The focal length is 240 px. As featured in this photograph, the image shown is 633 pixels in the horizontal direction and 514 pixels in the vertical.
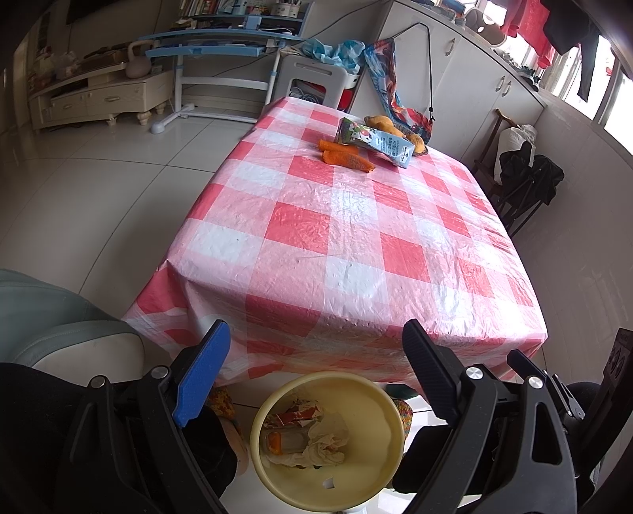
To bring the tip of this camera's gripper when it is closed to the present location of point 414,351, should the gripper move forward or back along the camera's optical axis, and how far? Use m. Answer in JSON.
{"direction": "back", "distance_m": 0.034}

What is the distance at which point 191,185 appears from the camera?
32.73 inches

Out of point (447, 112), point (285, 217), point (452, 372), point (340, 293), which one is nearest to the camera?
point (452, 372)

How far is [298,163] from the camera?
298 mm

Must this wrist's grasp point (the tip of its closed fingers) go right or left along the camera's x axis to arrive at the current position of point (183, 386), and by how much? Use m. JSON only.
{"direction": "left", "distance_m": 0.043}

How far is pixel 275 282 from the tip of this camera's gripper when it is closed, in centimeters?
5.9

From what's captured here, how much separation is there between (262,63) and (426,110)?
98.5 cm

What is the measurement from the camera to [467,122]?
108.9 cm

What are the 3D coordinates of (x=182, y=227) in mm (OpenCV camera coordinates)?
(-113, -26, 186)

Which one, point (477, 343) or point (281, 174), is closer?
point (477, 343)

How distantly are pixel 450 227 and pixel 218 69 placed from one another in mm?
1579

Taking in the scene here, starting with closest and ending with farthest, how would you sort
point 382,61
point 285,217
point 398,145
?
point 285,217
point 398,145
point 382,61

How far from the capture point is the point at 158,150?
92.0 cm

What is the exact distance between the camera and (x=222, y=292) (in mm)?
171

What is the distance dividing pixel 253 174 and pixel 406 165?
0.794ft

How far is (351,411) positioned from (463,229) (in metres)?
0.377

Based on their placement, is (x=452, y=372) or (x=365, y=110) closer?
(x=452, y=372)

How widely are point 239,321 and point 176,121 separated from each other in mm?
1482

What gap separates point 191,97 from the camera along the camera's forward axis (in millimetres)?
1240

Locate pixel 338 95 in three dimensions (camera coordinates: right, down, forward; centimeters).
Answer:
(11.5, -80.0, 101.3)

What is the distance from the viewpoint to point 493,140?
1097 millimetres

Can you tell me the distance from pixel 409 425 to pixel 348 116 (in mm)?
743

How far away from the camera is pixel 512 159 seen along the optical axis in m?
0.861

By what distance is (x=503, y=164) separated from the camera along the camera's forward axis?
3.016ft

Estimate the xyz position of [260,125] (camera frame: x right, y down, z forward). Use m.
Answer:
(-0.086, -0.208, 0.339)

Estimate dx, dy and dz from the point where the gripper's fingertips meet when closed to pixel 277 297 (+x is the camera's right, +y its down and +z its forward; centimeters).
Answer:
(-2.7, -0.5, 4.4)

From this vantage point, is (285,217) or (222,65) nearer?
(285,217)
